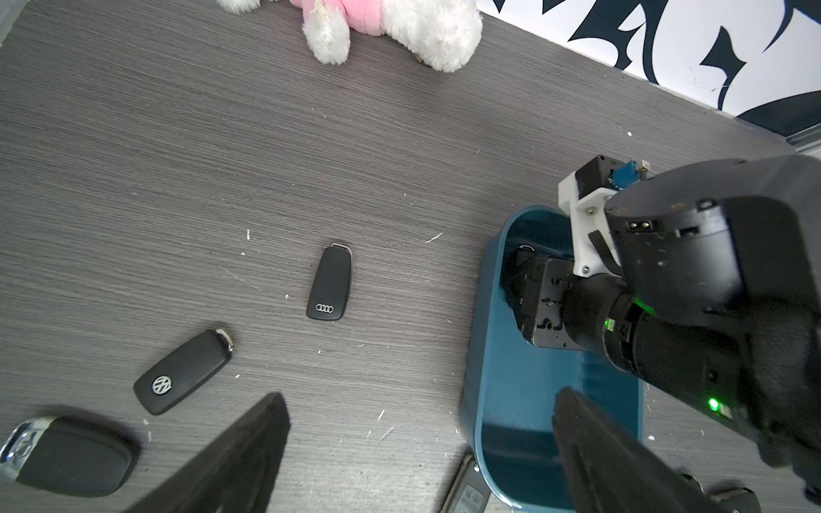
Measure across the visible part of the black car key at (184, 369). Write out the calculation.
True size ~ 3.4 cm
Opposite edges: (172, 352), (198, 387)
Size in the image = sqrt((198 - 172)**2 + (387 - 352)**2) = 44 px
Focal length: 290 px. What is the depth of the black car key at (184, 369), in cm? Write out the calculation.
Distance = focal length * true size / size in the image = 290 * 3.4 / 44 = 22.4 cm
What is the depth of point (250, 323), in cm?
26.3
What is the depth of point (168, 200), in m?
0.269
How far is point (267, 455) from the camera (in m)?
0.087
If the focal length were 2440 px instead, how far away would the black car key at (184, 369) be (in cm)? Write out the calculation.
Distance = focal length * true size / size in the image = 2440 * 3.4 / 44 = 188.5 cm
